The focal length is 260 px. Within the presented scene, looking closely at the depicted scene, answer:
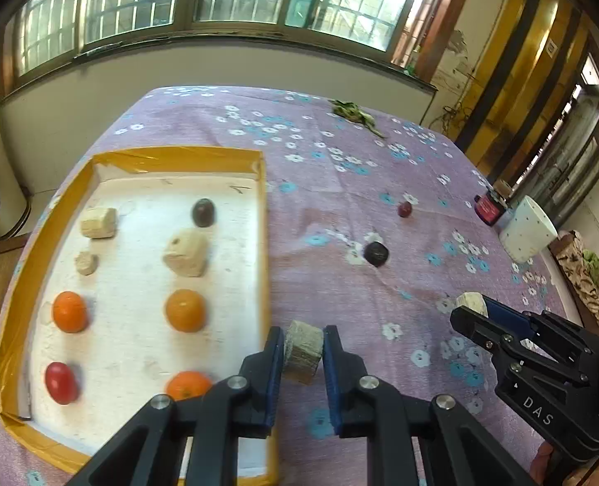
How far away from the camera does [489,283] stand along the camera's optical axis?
0.954 ft

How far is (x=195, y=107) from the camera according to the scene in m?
0.41

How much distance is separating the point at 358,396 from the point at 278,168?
306 millimetres

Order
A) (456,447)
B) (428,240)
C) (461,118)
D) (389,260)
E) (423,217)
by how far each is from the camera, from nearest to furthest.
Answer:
(456,447) < (389,260) < (428,240) < (423,217) < (461,118)

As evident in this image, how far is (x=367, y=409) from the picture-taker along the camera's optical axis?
0.07 metres

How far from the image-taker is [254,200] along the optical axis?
28.1 centimetres

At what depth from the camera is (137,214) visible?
0.23 metres

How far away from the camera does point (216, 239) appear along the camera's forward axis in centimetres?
23.5

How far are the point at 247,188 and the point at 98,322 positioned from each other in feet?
0.71

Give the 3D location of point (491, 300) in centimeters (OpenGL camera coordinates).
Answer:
(14.4, -3.9, -14.6)

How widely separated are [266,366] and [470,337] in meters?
0.13

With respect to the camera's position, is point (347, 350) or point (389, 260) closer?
point (347, 350)

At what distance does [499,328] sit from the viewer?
0.369 ft

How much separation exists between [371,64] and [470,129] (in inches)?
27.72

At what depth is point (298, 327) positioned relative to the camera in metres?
0.11

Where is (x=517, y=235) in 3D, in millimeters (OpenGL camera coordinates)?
(392, 27, -334)

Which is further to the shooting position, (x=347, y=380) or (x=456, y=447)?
(x=347, y=380)

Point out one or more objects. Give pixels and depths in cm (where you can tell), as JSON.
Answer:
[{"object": "yellow tray", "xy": [173, 155], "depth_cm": 26.4}, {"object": "dark plum", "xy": [203, 212], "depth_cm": 23.1}, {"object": "red fruit", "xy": [61, 383]}]
